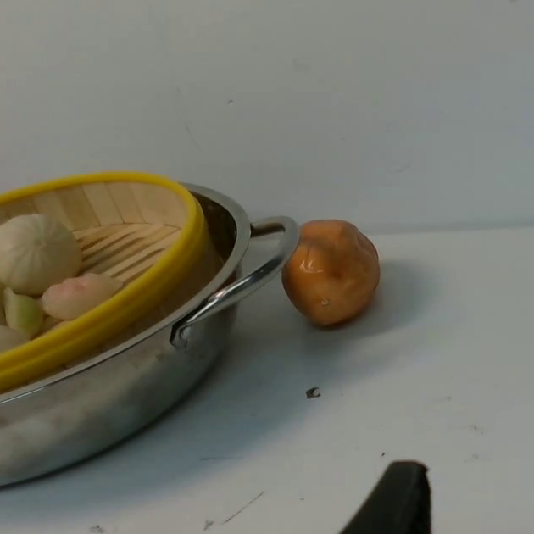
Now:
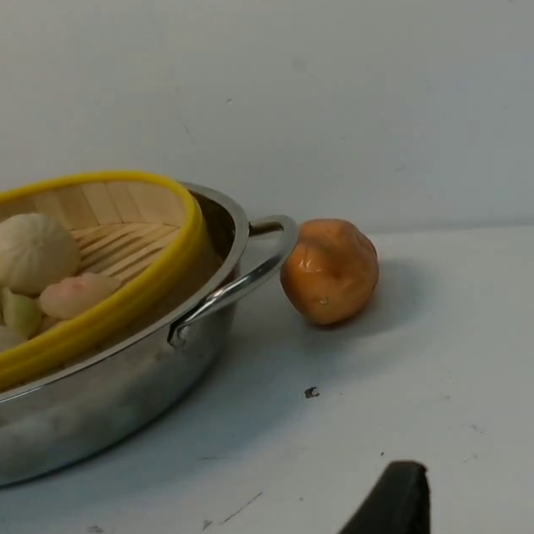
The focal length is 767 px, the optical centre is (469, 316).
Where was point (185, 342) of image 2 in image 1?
[187, 342]
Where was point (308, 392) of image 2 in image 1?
[309, 393]
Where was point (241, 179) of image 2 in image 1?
[243, 180]
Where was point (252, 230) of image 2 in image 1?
[253, 231]
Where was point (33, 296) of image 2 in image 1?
[35, 296]
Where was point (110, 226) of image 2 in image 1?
[112, 227]
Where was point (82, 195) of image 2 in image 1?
[84, 196]
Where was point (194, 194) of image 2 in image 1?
[195, 195]
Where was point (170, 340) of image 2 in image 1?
[172, 340]
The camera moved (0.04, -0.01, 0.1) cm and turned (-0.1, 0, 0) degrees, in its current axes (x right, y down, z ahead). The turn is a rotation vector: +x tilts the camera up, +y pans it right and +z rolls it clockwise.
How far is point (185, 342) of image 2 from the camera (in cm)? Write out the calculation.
In image 1: (187, 342)
Lens distortion: small
With the camera's turn undone = (187, 342) rotated by (0.1, 0, 0) degrees = (187, 341)
Disparity in x = 187 - 185 = 2 px, too small to triangulate
Depth by eye ≈ 39.8 cm
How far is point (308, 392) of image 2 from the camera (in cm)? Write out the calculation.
In image 1: (309, 393)
Lens distortion: small
With the camera's turn undone = (309, 393) rotated by (0.1, 0, 0) degrees = (309, 392)
Disparity in x = 309 - 308 = 1 px, too small to triangulate
Depth by eye ≈ 44.2 cm
